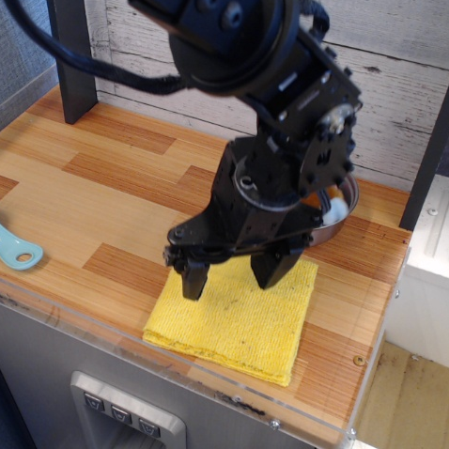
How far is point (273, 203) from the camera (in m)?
0.307
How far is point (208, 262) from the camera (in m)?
0.352
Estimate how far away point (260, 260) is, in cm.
40.4
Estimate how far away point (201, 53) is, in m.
0.200
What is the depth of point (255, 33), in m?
0.189
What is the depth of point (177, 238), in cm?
33.6
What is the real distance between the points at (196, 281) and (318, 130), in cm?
14.4
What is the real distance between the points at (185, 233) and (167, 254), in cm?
2.0
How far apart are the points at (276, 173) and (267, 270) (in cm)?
12.1
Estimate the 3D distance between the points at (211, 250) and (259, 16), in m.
0.190
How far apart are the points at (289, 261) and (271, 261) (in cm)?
1.4
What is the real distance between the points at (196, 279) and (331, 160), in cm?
12.1
